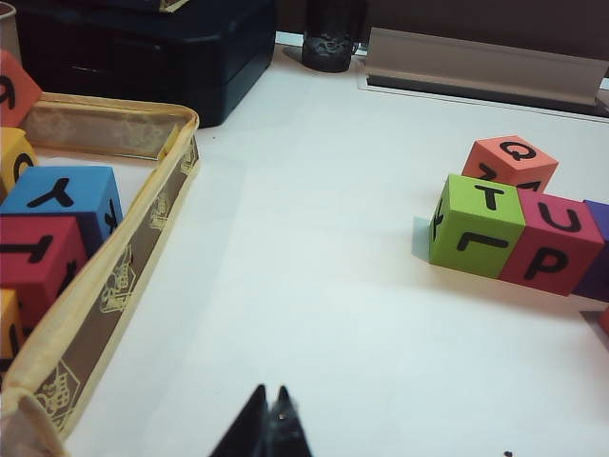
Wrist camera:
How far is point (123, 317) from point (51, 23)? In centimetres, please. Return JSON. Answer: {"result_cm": 30.7}
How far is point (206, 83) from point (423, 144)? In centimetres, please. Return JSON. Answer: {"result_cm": 23.9}
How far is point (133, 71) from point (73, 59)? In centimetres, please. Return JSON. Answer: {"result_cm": 5.8}
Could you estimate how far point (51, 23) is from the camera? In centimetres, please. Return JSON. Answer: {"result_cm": 39.2}
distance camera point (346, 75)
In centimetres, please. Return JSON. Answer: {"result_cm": 62.9}
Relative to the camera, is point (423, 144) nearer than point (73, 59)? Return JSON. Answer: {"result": false}
